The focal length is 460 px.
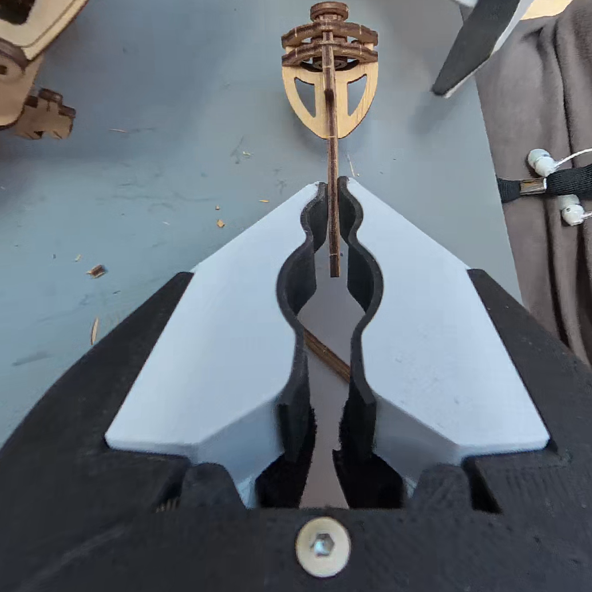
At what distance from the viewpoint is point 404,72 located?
21.5 centimetres

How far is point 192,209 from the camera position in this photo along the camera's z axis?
150 millimetres

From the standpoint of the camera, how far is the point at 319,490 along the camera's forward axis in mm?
171

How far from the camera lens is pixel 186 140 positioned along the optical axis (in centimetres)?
15.0

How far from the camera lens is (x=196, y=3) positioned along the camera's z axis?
0.503 feet

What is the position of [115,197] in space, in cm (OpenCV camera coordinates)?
(-5.2, -3.0, 13.7)

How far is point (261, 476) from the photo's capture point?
0.523 feet

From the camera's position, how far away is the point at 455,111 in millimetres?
238

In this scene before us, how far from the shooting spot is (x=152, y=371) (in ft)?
0.263

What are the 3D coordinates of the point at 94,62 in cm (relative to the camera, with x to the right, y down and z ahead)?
(-6.0, -7.1, 13.4)

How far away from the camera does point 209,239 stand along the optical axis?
15.3cm
